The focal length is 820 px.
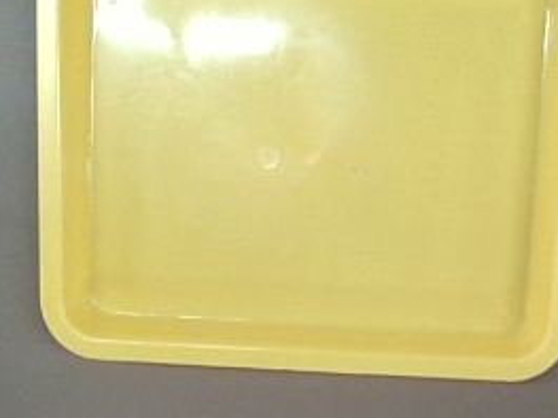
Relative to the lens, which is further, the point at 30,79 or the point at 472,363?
the point at 30,79

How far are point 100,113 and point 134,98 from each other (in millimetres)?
24

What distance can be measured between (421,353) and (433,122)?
5.79 inches

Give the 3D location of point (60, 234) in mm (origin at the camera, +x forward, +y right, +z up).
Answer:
(528, -136, -17)

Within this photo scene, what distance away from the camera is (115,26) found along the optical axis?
54.4 cm

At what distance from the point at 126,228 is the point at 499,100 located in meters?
0.254

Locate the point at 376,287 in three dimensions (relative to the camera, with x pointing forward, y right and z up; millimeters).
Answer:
(533, 64, -52)

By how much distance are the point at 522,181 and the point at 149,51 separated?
0.251m

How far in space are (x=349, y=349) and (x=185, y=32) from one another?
225 millimetres

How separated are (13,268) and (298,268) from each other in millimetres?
190

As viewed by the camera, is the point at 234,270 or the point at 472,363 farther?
the point at 234,270

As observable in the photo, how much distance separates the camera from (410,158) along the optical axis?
0.527 m

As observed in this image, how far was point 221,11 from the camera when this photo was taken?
1.759 feet

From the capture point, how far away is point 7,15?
0.552 metres

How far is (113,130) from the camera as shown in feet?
1.797

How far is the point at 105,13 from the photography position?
0.545 m

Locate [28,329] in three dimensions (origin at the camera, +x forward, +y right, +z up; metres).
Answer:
(0.560, -0.168, -0.082)

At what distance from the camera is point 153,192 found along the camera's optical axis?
546mm

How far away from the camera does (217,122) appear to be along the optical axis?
0.540 m

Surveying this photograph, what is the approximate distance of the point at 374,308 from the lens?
1.751 feet
